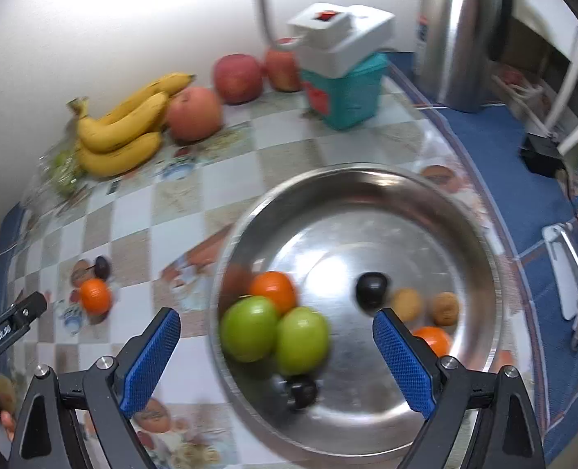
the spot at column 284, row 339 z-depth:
154 mm.
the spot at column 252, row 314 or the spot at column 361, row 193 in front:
The spot at column 252, row 314.
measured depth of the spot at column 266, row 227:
208 mm.
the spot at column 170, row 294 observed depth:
216 mm.
